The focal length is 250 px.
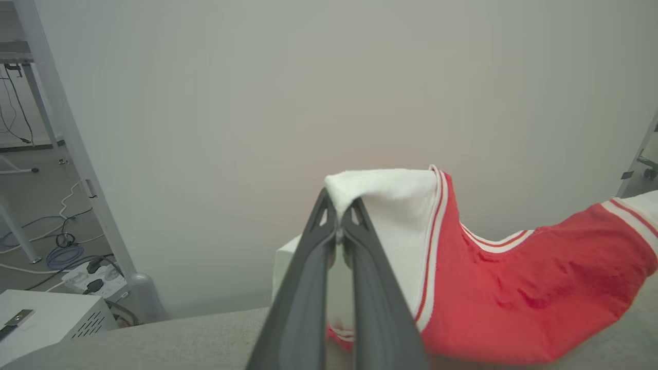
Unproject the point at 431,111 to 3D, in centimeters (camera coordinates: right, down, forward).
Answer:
(18.5, -11.5, 44.3)

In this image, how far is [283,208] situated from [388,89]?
28.4 centimetres

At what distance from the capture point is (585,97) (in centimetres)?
48.5

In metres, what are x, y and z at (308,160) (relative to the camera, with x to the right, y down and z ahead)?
(-0.033, -0.029, 0.443)

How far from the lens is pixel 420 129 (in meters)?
0.454

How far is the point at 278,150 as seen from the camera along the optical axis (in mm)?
427

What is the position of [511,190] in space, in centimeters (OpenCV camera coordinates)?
(41.4, 3.1, 55.2)

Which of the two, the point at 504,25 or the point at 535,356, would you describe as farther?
the point at 504,25

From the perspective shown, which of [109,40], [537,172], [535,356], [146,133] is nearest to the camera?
[535,356]

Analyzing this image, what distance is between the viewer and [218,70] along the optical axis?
1.193 ft

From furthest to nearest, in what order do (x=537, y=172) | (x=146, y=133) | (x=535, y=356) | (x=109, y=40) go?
(x=537, y=172) → (x=146, y=133) → (x=109, y=40) → (x=535, y=356)

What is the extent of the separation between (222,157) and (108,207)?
0.224m

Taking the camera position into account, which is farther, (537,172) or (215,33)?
(537,172)

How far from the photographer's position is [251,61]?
36.6 cm

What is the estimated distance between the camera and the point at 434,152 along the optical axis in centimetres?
47.7

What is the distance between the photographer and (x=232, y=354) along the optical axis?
24.2cm

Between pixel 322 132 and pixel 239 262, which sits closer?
pixel 322 132

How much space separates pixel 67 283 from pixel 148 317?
1.502ft

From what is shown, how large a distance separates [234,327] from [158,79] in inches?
13.77

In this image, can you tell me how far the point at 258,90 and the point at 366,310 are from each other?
0.380 metres

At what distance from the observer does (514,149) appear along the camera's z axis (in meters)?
0.507

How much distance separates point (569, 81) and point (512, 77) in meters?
0.140

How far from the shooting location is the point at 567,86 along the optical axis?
0.468m
